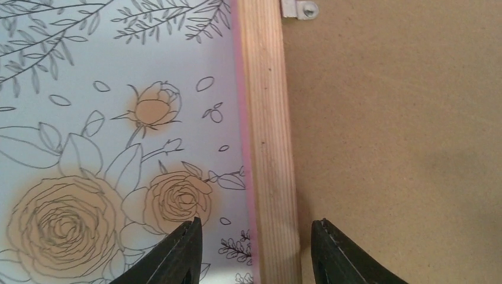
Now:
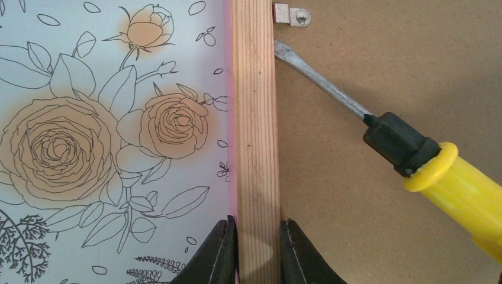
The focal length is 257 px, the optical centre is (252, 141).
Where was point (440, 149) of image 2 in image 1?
moved
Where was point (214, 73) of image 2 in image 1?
[219, 150]
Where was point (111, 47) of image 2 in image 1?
[119, 125]
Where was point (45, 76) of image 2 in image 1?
[54, 155]
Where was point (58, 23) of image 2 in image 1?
[69, 103]
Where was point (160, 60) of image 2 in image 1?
[166, 137]
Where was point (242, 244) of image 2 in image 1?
moved
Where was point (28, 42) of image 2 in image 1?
[40, 123]
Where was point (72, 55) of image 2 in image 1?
[81, 135]
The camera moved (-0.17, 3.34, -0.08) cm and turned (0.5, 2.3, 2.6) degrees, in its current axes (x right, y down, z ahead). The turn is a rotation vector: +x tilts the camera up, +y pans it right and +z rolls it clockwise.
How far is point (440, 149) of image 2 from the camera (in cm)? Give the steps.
Same point in image 1: it moved, so can't triangulate
Depth by eye ≈ 7.6 cm
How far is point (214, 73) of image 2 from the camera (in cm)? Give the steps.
Same point in image 1: (219, 150)
Lens distortion: small
Without the rotation = (219, 150) rotated by (-0.5, -2.3, -2.6) degrees = (209, 154)
Parallax in y = 154 - 73 = 81 px
Pixels from centre = 154 - 141 = 13 px
Depth = (focal length · move down - pixels from centre · move ahead) / parallax = (257 · 3.34 - 13 · (-0.08)) / 81 = (858.38 - (-1.04)) / 81 = 859.42 / 81 = 10.6 cm
